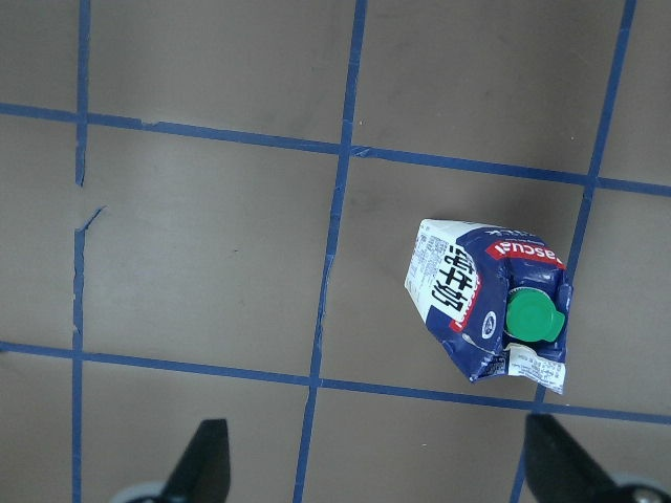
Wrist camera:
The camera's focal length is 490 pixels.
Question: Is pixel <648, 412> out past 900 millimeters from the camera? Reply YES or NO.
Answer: NO.

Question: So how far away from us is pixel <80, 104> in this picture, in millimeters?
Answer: 446

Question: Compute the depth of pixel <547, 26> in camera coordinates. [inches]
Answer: 17.1

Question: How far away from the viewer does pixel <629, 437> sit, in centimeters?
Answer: 52.4

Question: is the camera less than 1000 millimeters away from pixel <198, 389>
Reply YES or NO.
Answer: YES.

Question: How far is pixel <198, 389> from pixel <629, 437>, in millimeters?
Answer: 464

